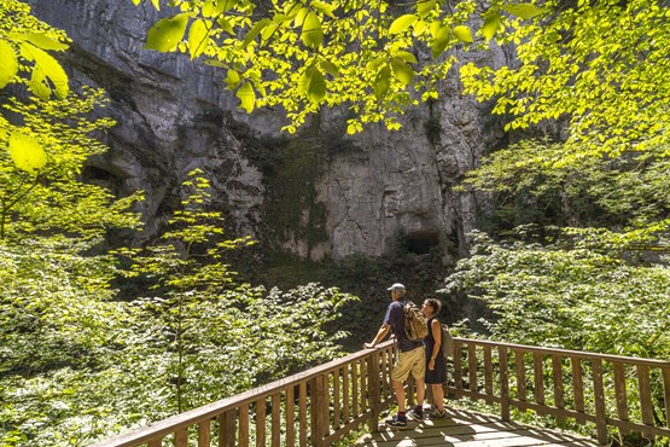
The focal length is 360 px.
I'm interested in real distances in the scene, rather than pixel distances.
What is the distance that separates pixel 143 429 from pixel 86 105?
5.34 meters

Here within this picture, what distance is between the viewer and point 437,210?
51.5ft

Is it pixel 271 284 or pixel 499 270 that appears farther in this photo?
pixel 271 284

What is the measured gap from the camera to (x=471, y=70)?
378cm

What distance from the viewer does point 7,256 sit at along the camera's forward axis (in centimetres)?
322

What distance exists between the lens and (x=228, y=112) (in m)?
17.7

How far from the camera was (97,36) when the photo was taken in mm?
14798

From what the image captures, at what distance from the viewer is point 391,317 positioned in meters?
3.63

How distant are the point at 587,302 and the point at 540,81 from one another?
2.91m

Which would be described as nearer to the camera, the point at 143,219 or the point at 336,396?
the point at 336,396

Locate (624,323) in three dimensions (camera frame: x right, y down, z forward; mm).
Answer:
(3139, 1078, 3939)

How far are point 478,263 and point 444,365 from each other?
2761 mm

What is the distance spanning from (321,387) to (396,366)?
1.10 m

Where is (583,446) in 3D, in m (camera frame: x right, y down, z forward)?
(2.16, 1.93, 3.15)

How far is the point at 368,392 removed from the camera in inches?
140

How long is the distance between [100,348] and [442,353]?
418 centimetres

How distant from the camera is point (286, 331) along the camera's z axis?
5297mm

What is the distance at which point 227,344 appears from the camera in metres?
4.43

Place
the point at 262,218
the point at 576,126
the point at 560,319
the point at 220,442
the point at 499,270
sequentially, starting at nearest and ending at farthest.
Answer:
the point at 220,442
the point at 576,126
the point at 560,319
the point at 499,270
the point at 262,218

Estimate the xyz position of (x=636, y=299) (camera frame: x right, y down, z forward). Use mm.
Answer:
(3463, 864, 4174)

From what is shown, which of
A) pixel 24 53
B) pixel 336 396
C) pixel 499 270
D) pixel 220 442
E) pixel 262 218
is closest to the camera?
pixel 24 53

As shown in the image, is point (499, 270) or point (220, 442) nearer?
point (220, 442)

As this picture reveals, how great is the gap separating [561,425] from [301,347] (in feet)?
11.0
